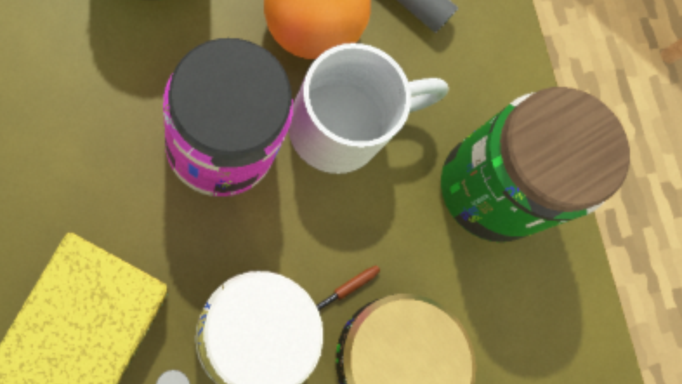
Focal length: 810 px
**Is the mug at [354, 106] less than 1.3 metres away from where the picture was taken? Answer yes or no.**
Yes

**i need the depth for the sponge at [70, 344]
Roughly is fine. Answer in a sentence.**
It's 0.49 metres away.

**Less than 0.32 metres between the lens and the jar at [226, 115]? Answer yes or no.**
No

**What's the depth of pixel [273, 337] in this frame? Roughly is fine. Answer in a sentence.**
Its depth is about 0.46 metres.

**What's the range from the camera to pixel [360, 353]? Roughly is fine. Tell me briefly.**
About 0.53 metres.

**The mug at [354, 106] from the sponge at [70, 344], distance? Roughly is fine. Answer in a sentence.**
It comes to 0.26 metres.

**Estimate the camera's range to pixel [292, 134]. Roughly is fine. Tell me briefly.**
Approximately 0.57 metres.

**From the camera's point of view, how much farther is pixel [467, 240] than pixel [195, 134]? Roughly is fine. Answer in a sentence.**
Pixel [467, 240] is farther by 0.14 metres.

